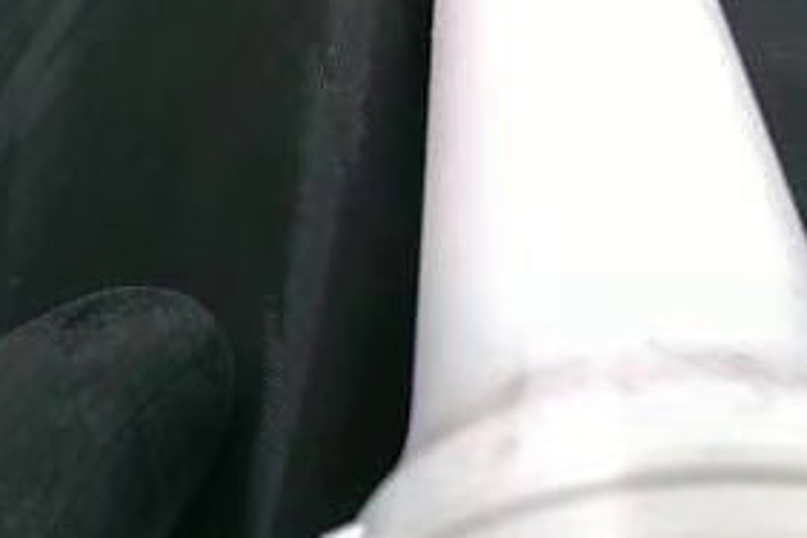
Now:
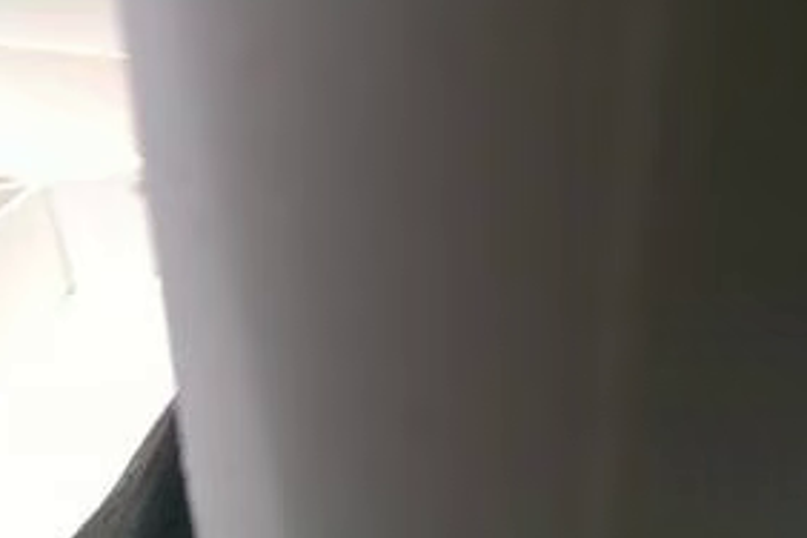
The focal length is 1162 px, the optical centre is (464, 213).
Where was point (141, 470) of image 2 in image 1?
on the gripper
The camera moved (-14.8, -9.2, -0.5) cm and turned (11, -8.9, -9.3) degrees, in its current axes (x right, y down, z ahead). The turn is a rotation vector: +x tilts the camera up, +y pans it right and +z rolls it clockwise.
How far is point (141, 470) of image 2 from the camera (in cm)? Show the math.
Same point in image 1: it moves with the camera, so can't triangulate
Depth ≈ 7.6 cm
